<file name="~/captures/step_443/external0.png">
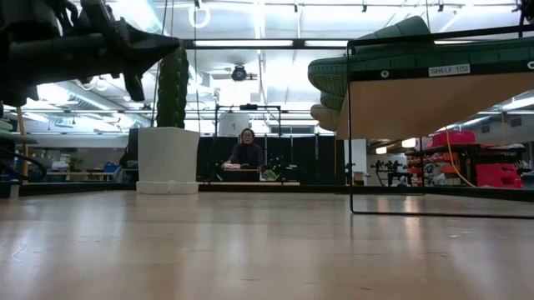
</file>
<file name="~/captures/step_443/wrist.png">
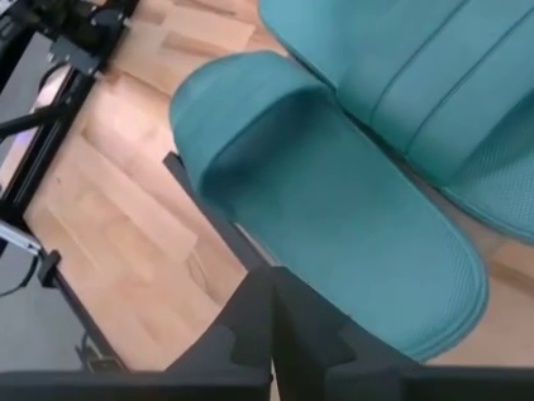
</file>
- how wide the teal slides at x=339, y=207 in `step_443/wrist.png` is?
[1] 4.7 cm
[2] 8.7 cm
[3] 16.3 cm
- 2
